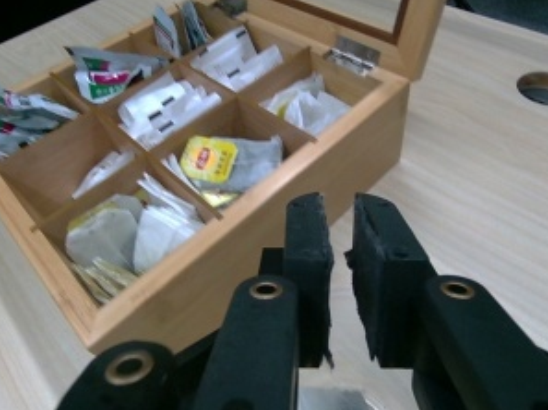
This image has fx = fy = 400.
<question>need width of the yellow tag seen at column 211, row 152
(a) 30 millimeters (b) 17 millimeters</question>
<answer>a</answer>
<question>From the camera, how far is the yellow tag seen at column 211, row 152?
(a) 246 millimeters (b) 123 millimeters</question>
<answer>a</answer>
